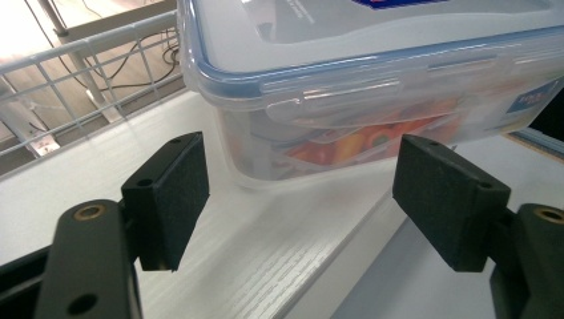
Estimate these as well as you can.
Query: What's the z-distance of point (165, 249) from the camera (millimeters)? Say it as you would aloud.
Result: seventy-eight millimetres
Query: What's the z-distance of point (540, 156) from the camera (millimeters)? Say it as you would aloud.
Result: four hundred thirty-three millimetres
Query: What's the z-distance of point (407, 277) from the camera (millimeters)? Say it as you would aloud.
Result: three hundred thirteen millimetres
